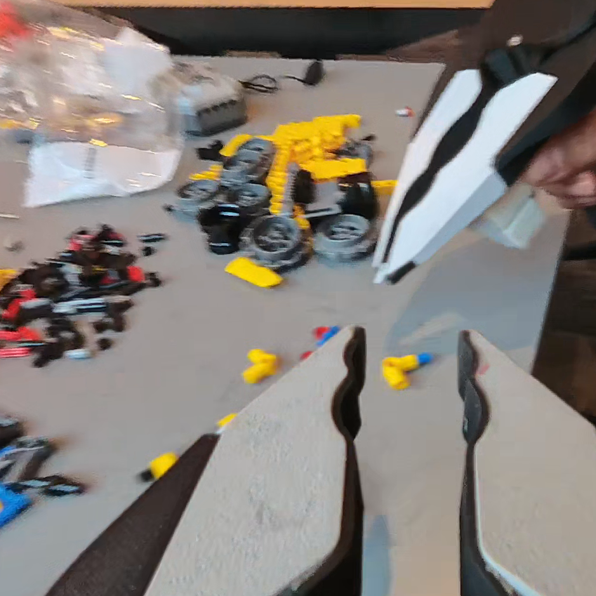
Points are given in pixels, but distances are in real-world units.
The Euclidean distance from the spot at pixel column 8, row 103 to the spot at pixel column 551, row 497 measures 551 millimetres.
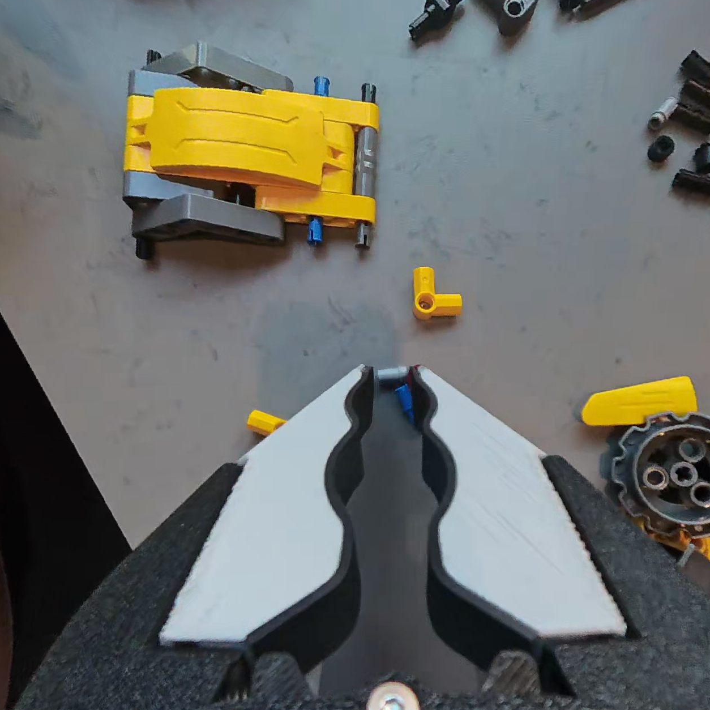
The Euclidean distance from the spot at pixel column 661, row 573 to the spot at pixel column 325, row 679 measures 121 millimetres.
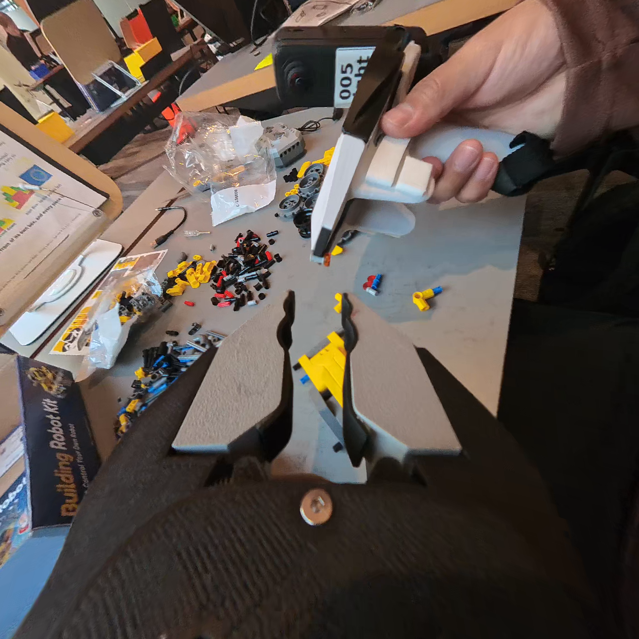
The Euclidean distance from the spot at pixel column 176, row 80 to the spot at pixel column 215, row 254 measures 2066 millimetres.
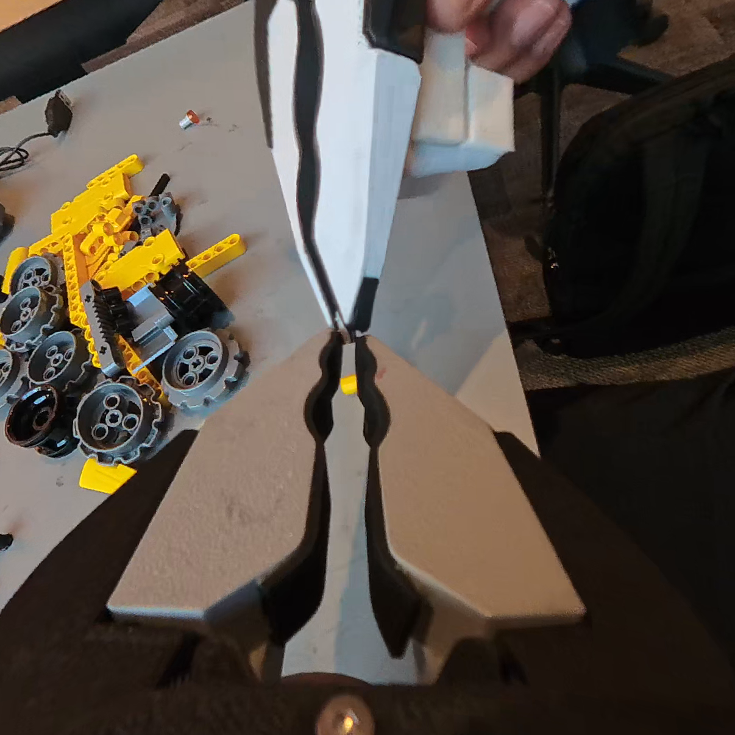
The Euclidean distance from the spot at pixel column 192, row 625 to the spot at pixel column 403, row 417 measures 53 millimetres.
